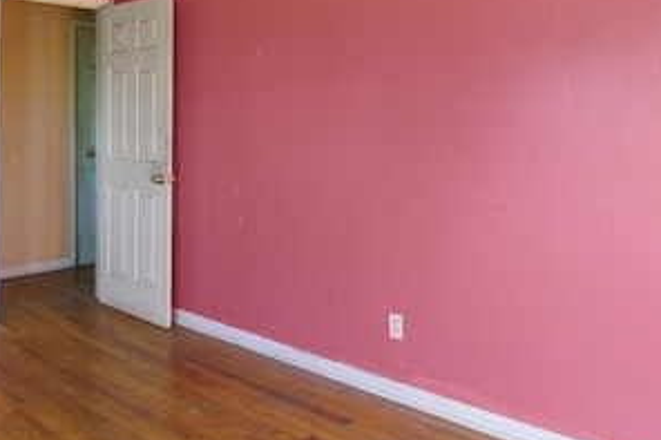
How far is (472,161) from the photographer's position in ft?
9.89

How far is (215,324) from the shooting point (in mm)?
4128

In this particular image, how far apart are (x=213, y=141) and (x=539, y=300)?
2035 mm

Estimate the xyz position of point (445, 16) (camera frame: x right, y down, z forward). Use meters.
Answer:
(0.50, -0.92, 2.98)

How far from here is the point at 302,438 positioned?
9.65ft

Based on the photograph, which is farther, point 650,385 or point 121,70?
point 121,70

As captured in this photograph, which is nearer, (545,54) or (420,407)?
(545,54)

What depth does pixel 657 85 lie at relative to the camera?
2567 millimetres

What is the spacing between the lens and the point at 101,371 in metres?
3.45

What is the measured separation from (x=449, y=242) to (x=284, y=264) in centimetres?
100

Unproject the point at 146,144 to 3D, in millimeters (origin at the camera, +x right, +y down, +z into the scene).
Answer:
(-1193, -488, 4122)

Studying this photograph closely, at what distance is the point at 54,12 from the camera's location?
514 cm

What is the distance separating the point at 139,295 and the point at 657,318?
292 centimetres

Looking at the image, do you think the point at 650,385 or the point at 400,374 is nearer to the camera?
the point at 650,385

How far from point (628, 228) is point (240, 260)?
2.06 meters

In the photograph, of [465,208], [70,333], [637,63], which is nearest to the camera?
[637,63]

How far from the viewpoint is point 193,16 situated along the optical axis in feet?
13.1

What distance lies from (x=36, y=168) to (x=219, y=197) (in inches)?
87.4

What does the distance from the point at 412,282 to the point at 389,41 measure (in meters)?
1.14

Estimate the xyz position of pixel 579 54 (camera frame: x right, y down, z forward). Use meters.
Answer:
(0.95, -0.66, 2.70)

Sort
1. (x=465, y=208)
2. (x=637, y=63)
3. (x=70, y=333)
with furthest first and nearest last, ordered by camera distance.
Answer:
(x=70, y=333)
(x=465, y=208)
(x=637, y=63)

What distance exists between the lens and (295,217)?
3648 mm

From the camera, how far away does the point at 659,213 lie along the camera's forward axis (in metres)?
2.64
